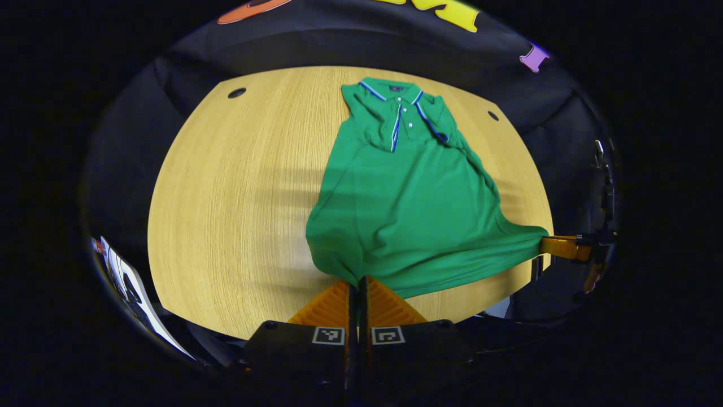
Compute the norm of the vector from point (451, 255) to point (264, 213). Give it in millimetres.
~275 mm
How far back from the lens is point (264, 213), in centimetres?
~23.1 cm
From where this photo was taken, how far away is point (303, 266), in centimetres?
~21.9 cm
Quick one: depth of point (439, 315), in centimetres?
~21.4 cm
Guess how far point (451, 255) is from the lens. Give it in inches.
~8.9 in
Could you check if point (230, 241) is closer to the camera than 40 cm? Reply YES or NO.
YES
